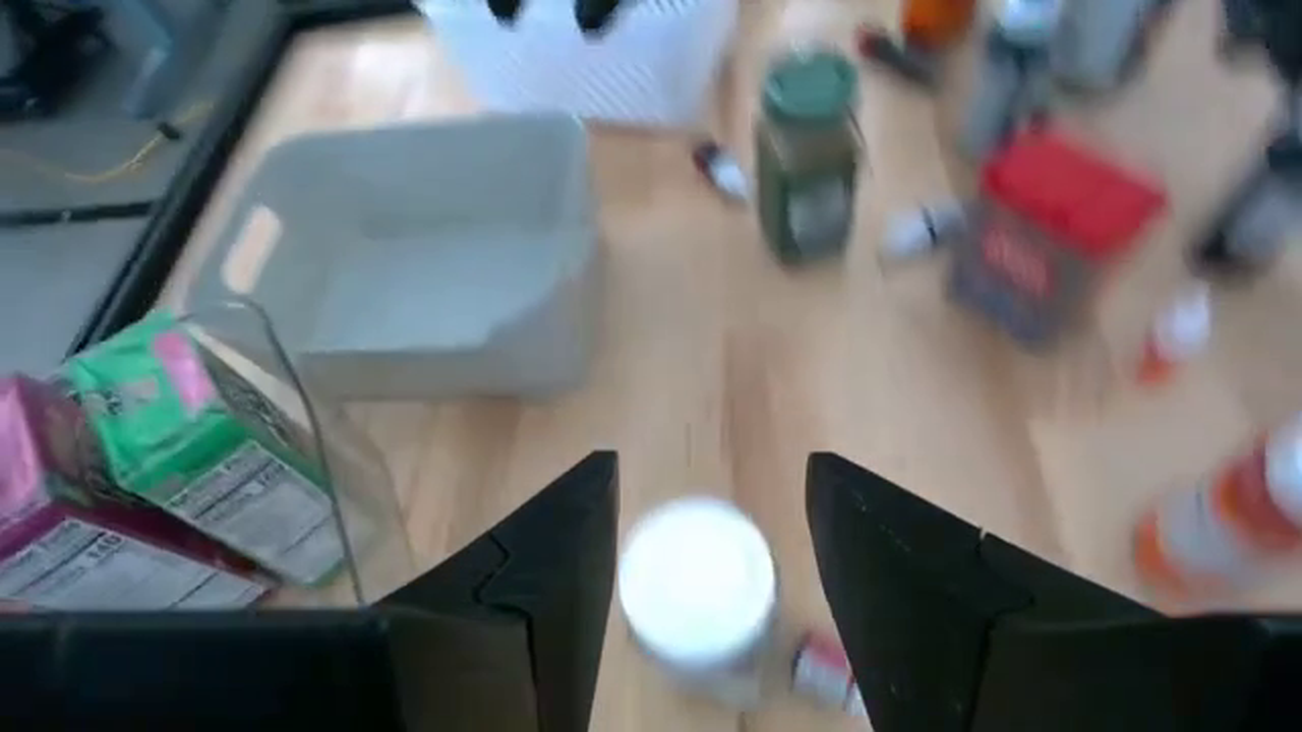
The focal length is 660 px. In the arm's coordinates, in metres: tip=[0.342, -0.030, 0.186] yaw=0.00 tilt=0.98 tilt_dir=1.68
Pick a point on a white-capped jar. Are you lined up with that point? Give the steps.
White-capped jar: at (696, 582)
Where the gripper would land, going straight down: (746, 623)
Error right in the image ≈ -0.013 m
Error up in the image ≈ 0.011 m
Image right, in the arm's axes = (cos(yaw), sin(yaw)) = (cos(0.00), sin(0.00)) = (1.000, 0.000)
Image up, in the arm's axes = (-sin(yaw), cos(yaw)) = (0.000, 1.000)
Move = error right · image right + error up · image up = -0.013 · (1.000, 0.000) + 0.011 · (0.000, 1.000) = (-0.013, 0.011) m
Goal = tip + move = (0.342, -0.030) + (-0.013, 0.011) = (0.329, -0.019) m
Distance to move = √((-0.013)² + 0.011²) = 0.017 m
Lined up (within 0.02 m)? 0.017 < 0.02, so yes
